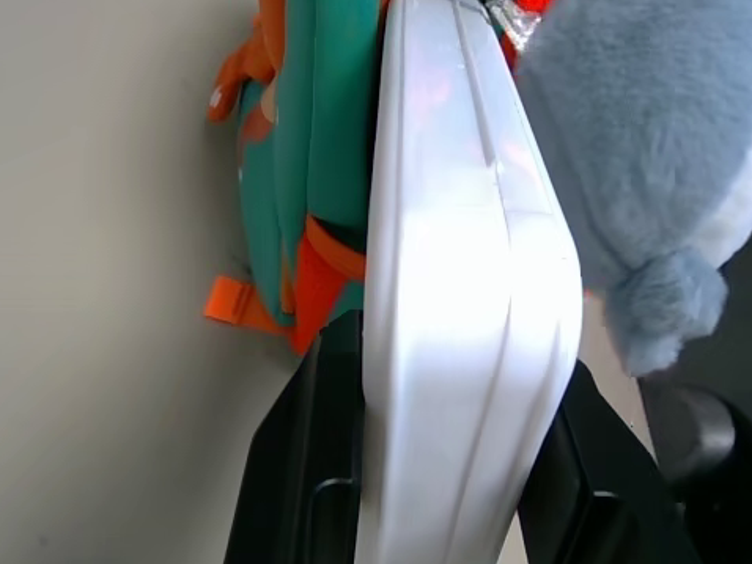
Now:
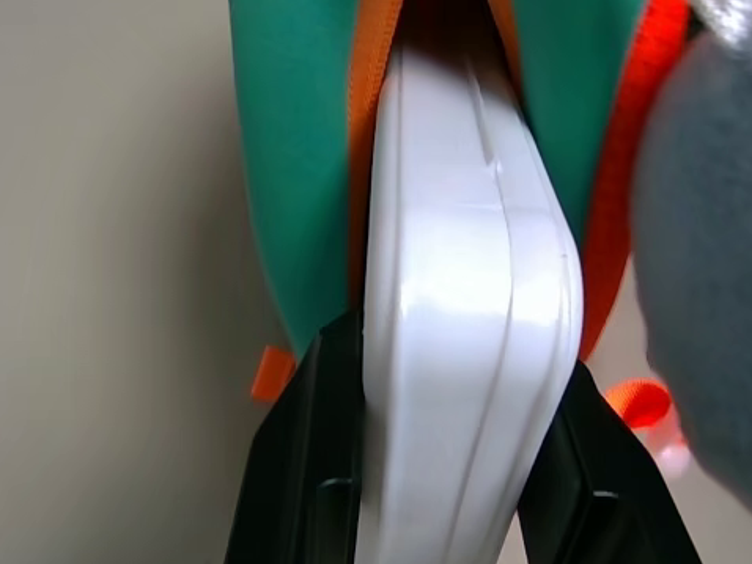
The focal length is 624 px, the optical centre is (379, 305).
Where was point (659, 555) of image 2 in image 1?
on the gripper
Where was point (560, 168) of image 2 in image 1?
hidden
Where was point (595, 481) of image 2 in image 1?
on the gripper
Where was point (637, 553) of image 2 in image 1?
on the gripper
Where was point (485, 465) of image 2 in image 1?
moved
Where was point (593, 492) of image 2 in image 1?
on the gripper
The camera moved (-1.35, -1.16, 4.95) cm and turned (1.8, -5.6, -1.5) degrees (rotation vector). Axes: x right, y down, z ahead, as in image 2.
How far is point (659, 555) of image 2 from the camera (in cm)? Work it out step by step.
Match in image 1: it moves with the camera, so can't triangulate
Depth by eye ≈ 7.5 cm
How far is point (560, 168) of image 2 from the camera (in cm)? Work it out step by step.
Match in image 1: hidden, so can't triangulate
Depth by eye ≈ 12.5 cm
